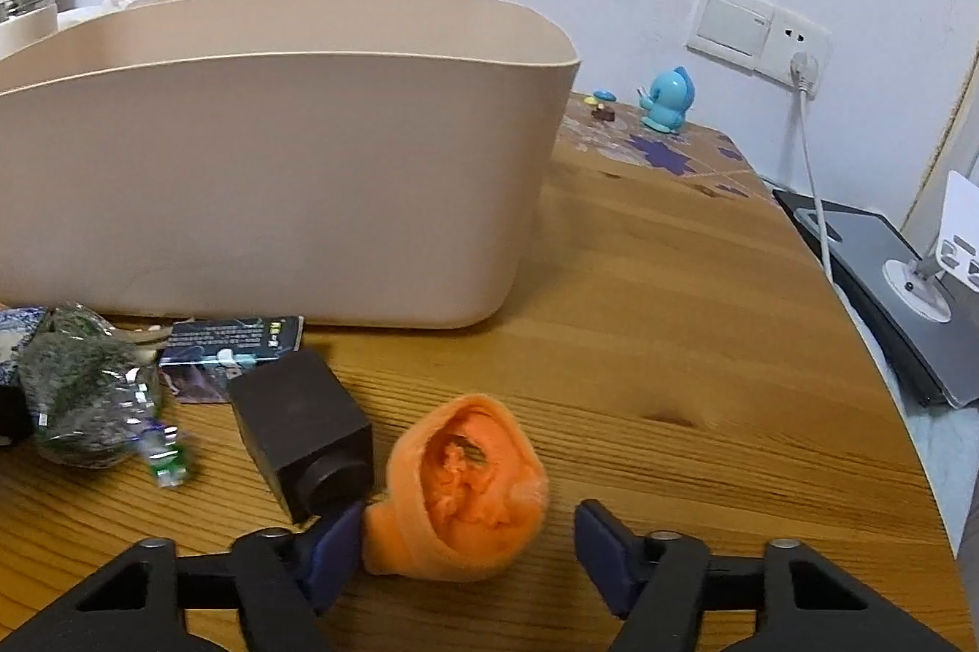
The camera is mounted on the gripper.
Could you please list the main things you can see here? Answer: I can see a beige bin, a soft orange object, a dark block, a small printed box, a clear plastic-wrapped bundle, a blue figurine and a plugged-in cable on or around a wooden table.
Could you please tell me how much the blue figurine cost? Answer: Sorry, I can't tell its price from the photo.
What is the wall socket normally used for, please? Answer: Supplying electricity to devices.
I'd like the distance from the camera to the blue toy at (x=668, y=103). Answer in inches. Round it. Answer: 19 in
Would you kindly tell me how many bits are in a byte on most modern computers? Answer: Eight bits.
